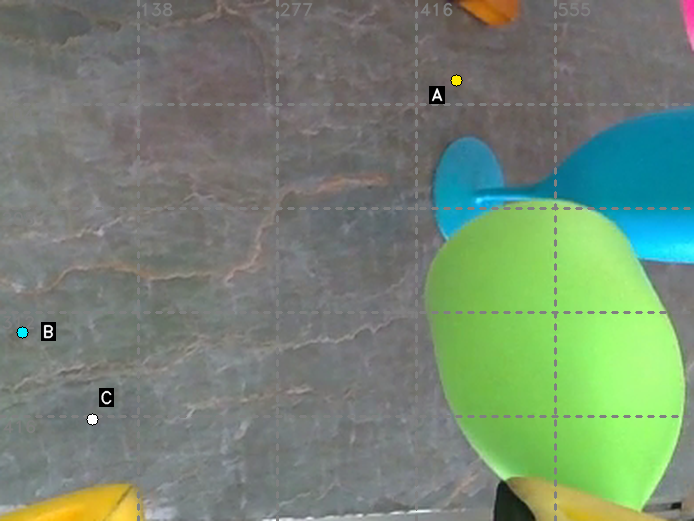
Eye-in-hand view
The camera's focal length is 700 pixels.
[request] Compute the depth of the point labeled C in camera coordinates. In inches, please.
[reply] Maybe 11.2 in.
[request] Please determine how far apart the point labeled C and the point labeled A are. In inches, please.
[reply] About 11.9 in apart.
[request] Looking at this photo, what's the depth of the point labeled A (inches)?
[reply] The camera is 17.7 in from the point labeled A.
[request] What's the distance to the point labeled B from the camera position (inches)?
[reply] It's 10.4 in away.
